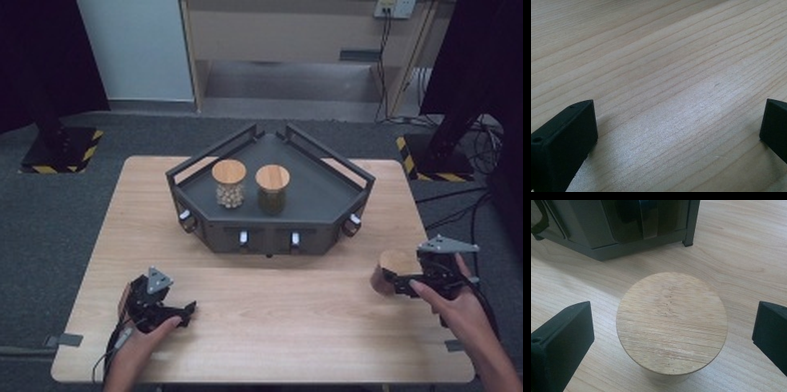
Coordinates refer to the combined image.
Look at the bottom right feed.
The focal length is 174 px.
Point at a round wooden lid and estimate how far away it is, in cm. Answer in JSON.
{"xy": [672, 321], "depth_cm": 9.8}
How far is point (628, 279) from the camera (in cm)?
21.7
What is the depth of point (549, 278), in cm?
22.0
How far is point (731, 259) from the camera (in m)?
0.230
